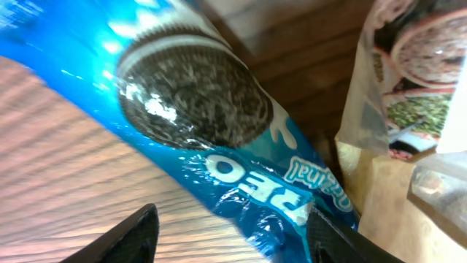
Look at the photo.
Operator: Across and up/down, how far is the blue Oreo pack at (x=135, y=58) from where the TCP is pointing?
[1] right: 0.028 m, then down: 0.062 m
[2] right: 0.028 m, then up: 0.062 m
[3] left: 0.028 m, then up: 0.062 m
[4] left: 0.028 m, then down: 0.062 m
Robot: [3] left: 0.028 m, then up: 0.062 m
